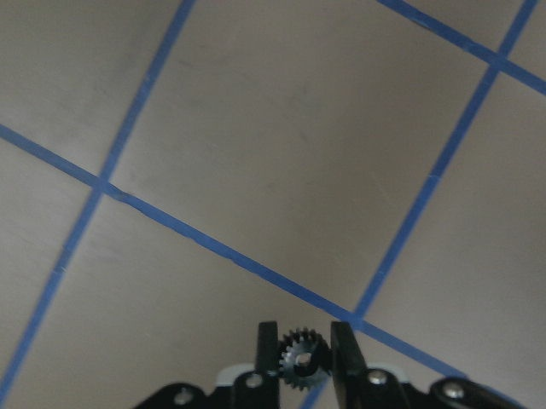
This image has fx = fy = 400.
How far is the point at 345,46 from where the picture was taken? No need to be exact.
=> 12 in
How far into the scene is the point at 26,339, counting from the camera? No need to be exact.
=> 14 in
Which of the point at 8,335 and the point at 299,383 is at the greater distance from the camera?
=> The point at 8,335
